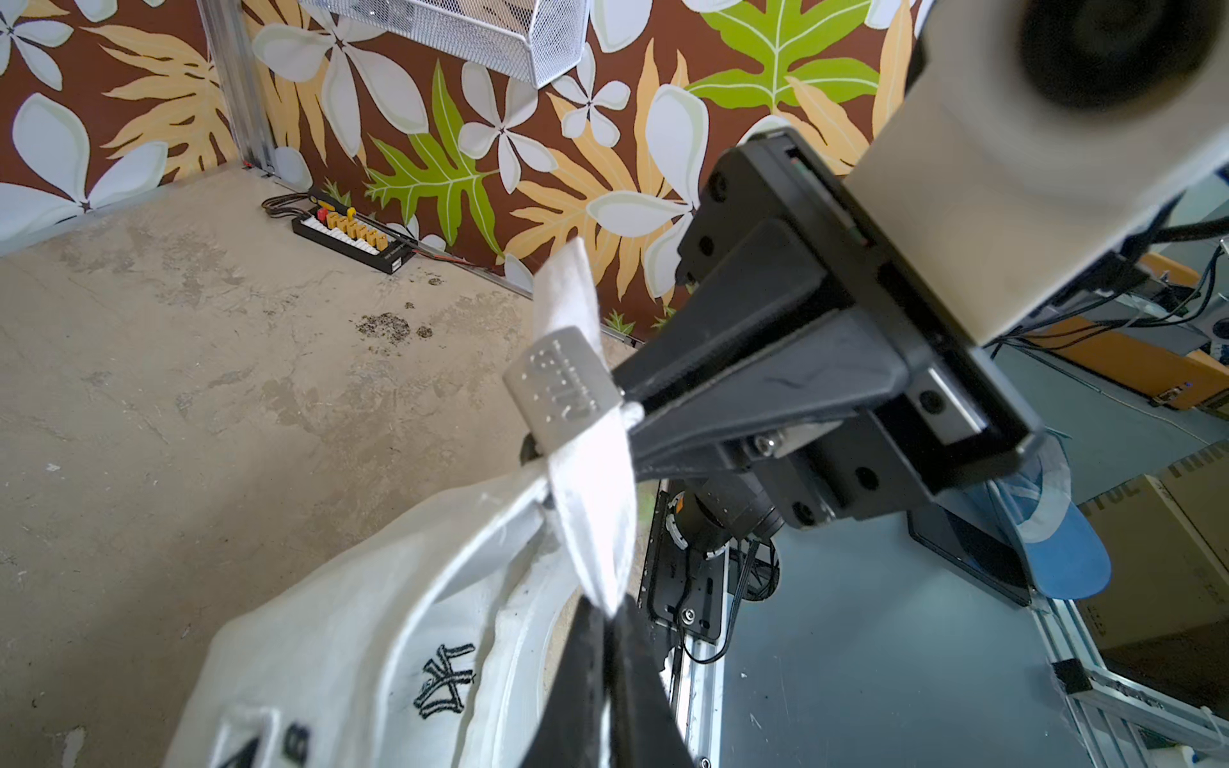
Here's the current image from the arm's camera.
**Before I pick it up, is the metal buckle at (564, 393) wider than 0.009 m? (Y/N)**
Y

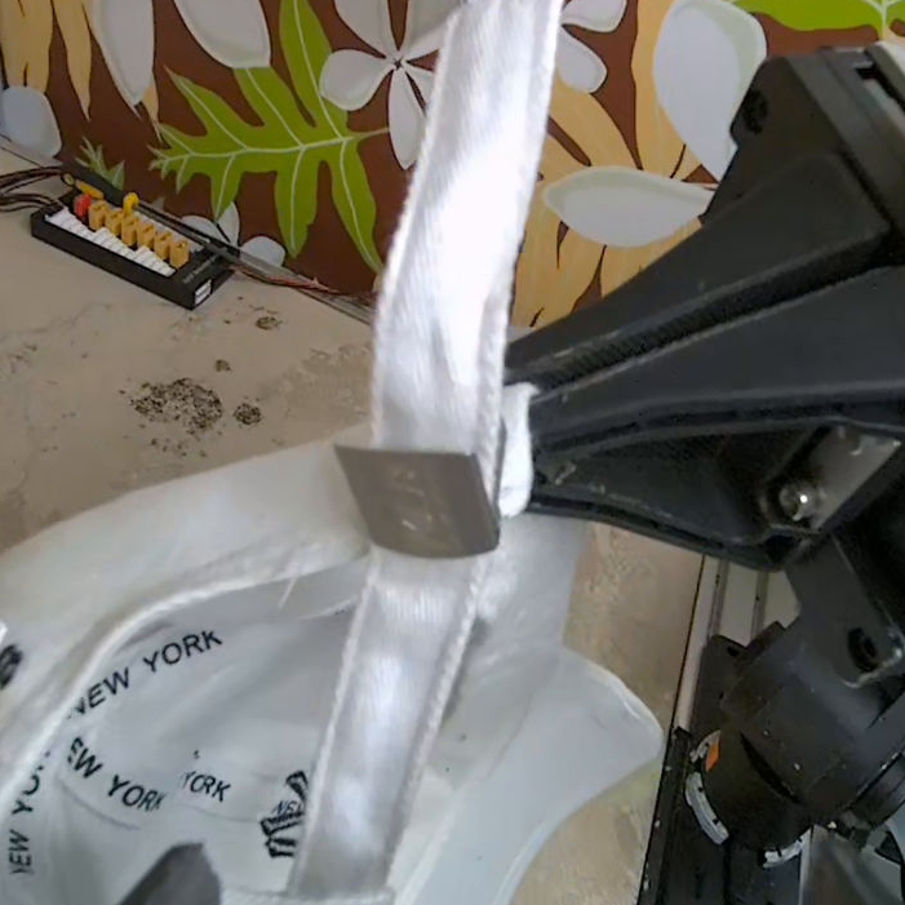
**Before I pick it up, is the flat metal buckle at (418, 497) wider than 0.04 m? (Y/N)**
N

